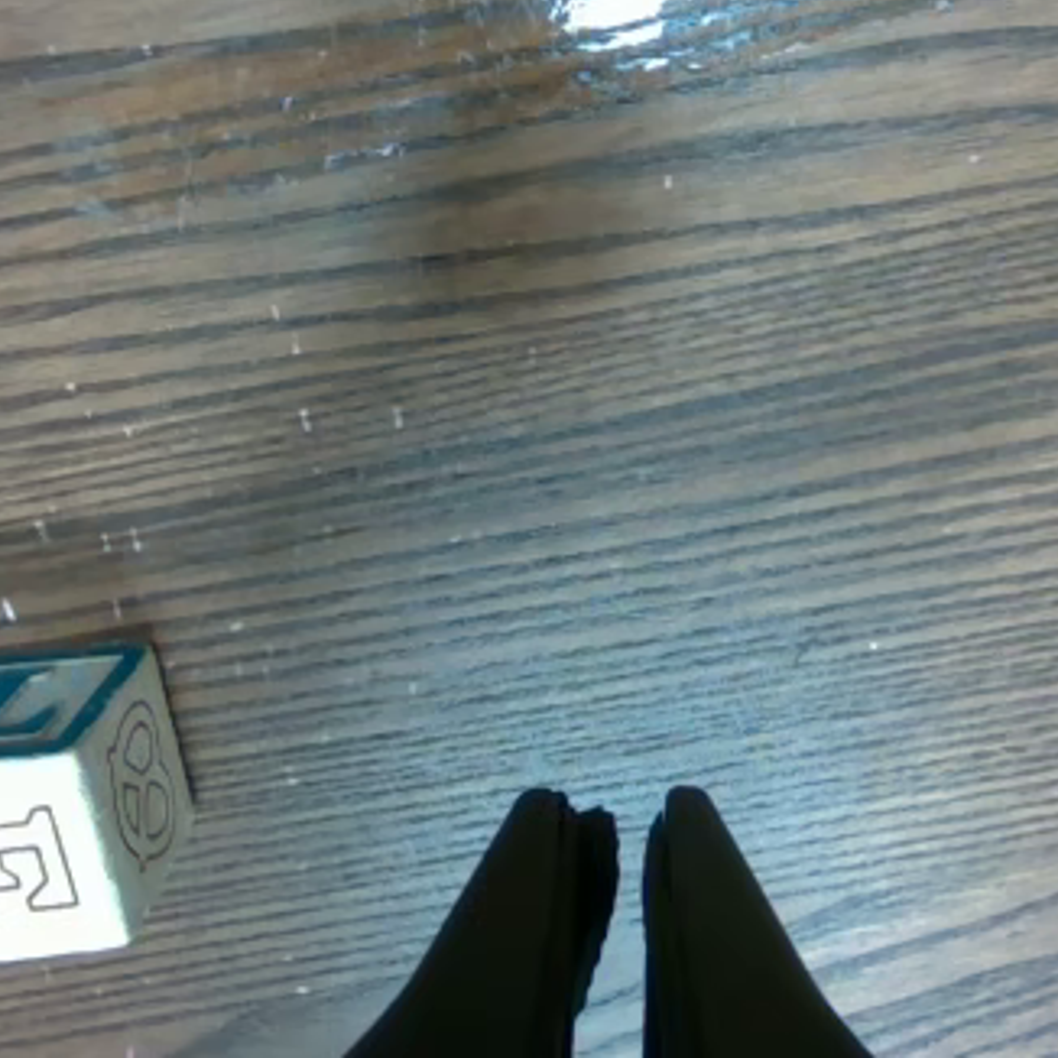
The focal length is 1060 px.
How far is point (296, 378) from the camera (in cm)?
14.6
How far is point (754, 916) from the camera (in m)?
0.069
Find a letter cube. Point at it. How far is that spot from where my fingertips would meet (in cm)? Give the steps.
Where the fingertips would meet: at (583, 849), depth ≈ 9.5 cm
Letter cube: at (17, 787), depth ≈ 13.0 cm
Forward = object depth - fingertip depth = 13.0 - 9.5 = 3.5 cm
Right of the fingertips ≈ -7.0 cm
Down from the fingertips ≈ 0.5 cm
Total distance = sqrt(forward^2 + right^2 + down^2) = sqrt(3.5^2 + (-7.0)^2 + 0.5^2) = 7.8 cm
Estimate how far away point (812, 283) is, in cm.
14.5
